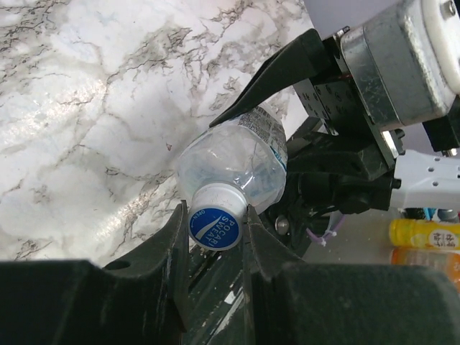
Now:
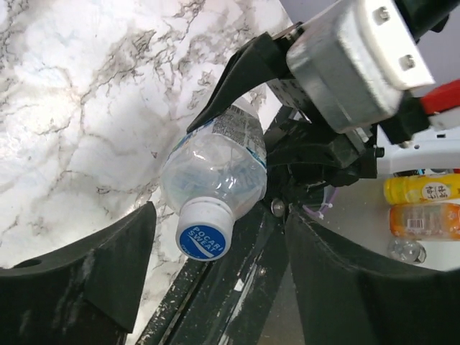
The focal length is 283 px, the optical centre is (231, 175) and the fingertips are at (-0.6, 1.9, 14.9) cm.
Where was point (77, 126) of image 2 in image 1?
[99, 103]
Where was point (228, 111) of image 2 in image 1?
[255, 111]
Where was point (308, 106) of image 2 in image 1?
[340, 114]
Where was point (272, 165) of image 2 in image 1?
[290, 172]
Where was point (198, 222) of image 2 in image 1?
[212, 205]
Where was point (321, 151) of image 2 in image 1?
[348, 160]
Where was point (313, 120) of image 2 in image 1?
[339, 131]
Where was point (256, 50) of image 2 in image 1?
[301, 43]
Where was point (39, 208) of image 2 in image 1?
[45, 176]
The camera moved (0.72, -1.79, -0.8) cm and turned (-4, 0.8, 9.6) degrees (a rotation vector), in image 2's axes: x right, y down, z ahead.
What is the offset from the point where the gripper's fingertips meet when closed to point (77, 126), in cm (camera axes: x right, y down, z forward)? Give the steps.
Same point in image 1: (99, 103)
Lens distortion: small
Without the rotation = (99, 103) rotated by (4, -0.8, -9.6) degrees = (80, 105)
Shift in y = 105 - 126 = -21 px
Pixels from centre = 105 - 175 = -70 px
Depth = (focal length · move down - pixels from centre · move ahead) / shift = (283 · (-1.79) - (-70) · (-0.8)) / (-21) = (-506.57 - 56) / (-21) = -562.57 / (-21) = 26.8 cm
Right of the camera ≈ -14.8 cm
Down from the camera ≈ -4.8 cm
Offset = (right, down, depth) - fingertips = (-14.8, -4.8, 26.8) - (-0.6, 1.9, 14.9) = (-14.2, -6.7, 11.9) cm
Would the fingertips close on that exact spot? no
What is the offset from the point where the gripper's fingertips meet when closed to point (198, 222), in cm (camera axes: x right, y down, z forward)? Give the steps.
Same point in image 1: (212, 205)
Lens distortion: small
Without the rotation = (212, 205) rotated by (4, -0.8, -9.6) degrees = (212, 188)
Shift in y = 188 - 222 = -34 px
Pixels from centre = 188 - 175 = 13 px
Depth = (focal length · move down - pixels from centre · move ahead) / shift = (283 · (-1.79) - 13 · (-0.8)) / (-34) = (-506.57 - (-10.4)) / (-34) = -496.17 / (-34) = 14.6 cm
Right of the camera = (x - centre x) · depth / focal length = (198 - 231) · 14.6 / 283 = -1.7 cm
Down from the camera = (y - centre y) · depth / focal length = (222 - 175) · 14.6 / 283 = 2.4 cm
Offset = (right, down, depth) - fingertips = (-1.7, 2.4, 14.6) - (-0.6, 1.9, 14.9) = (-1.1, 0.5, -0.3) cm
Would the fingertips close on that exact spot? yes
